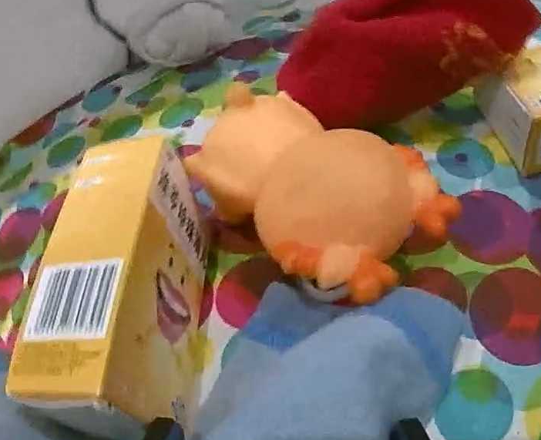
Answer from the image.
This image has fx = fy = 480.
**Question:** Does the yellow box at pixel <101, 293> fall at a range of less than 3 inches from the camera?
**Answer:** no

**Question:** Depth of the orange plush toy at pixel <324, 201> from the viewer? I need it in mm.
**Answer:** 127

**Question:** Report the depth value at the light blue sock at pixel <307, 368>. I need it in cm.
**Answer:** 10.5

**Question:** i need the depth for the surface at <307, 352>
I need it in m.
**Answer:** 0.109

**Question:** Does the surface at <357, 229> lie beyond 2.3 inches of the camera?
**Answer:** yes

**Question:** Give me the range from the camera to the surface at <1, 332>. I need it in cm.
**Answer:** 17.2

